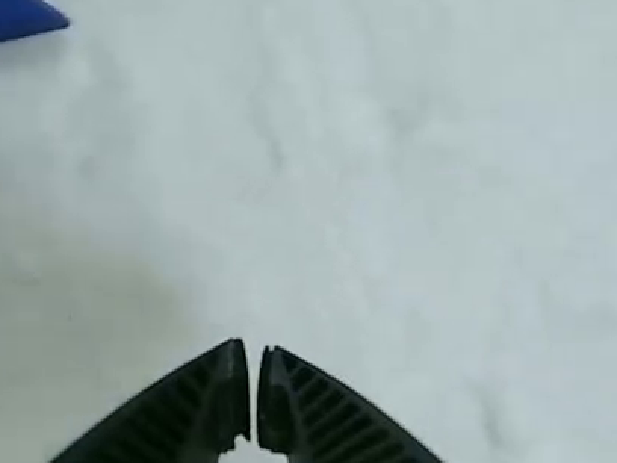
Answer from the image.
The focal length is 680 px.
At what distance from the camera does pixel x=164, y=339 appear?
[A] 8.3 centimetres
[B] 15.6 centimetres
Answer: [B]
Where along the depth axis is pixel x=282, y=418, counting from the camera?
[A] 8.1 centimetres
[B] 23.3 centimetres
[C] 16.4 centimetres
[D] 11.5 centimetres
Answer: [D]
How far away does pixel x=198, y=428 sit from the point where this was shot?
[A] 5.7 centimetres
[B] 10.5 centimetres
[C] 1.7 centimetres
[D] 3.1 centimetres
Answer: [B]
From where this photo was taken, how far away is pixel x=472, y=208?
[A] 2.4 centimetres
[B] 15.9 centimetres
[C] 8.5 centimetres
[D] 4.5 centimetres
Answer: [B]
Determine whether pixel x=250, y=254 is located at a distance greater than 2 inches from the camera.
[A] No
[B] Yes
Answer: [B]
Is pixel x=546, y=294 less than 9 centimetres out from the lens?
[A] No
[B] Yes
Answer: [A]
